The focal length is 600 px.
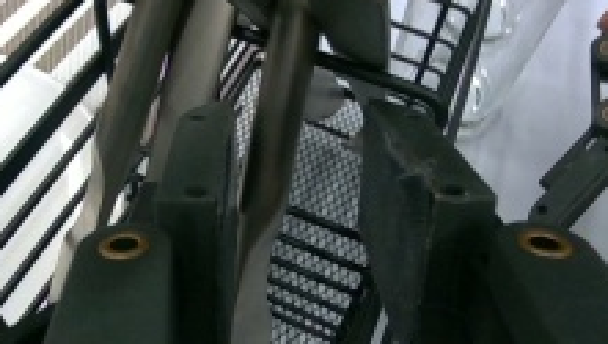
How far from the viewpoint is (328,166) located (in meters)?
0.276

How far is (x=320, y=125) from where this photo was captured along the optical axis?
0.283m

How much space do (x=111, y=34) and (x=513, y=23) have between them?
0.544ft

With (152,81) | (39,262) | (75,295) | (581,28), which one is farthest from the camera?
(581,28)

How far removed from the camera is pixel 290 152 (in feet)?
0.321

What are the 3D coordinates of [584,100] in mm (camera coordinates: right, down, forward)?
(147, -39, 324)

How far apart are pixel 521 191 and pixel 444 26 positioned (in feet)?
0.329

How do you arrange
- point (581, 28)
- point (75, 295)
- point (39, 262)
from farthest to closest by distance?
point (581, 28)
point (39, 262)
point (75, 295)

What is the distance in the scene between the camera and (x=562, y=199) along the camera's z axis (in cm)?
18.9

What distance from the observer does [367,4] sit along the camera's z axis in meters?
0.077

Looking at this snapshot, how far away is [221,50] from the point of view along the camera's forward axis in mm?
112

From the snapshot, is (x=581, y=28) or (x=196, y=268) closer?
(x=196, y=268)

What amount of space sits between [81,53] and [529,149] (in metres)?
0.232

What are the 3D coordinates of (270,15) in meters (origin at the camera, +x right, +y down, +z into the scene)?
(-0.005, -0.024, 0.091)

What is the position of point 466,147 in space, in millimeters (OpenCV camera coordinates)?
(78, -13, 297)

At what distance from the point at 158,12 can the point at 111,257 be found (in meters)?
0.056

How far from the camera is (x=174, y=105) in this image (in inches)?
4.46

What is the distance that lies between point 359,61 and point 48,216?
18.8 centimetres

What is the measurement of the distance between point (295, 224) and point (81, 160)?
96 millimetres

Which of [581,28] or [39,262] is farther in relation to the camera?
[581,28]

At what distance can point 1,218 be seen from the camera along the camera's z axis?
0.238 meters

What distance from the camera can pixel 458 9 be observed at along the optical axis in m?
0.211

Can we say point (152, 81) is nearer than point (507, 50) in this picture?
Yes
